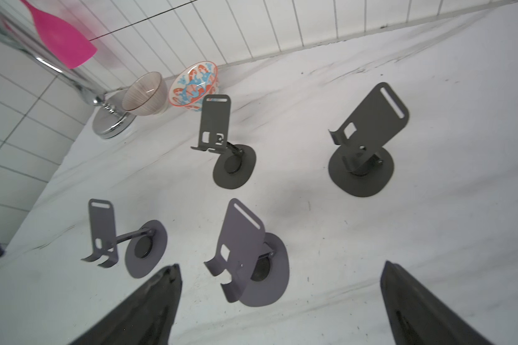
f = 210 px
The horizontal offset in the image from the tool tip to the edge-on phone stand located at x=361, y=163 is 91 mm to the right.
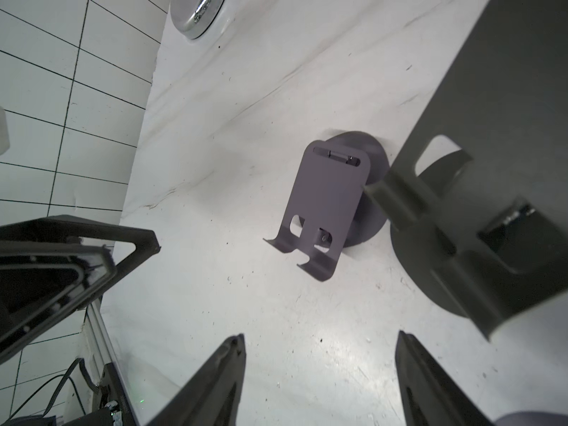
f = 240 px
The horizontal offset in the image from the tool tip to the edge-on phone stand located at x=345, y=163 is 18 mm to the right.
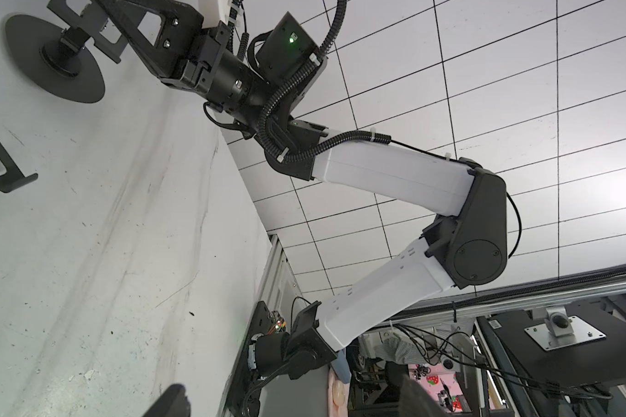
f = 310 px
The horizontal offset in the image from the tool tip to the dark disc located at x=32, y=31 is 238 mm to the left.
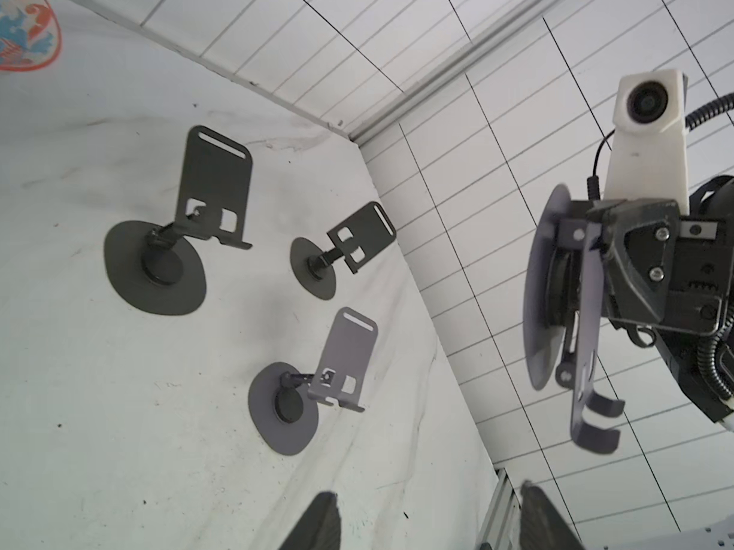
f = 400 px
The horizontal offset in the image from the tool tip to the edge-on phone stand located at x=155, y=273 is 213 mm to the left.
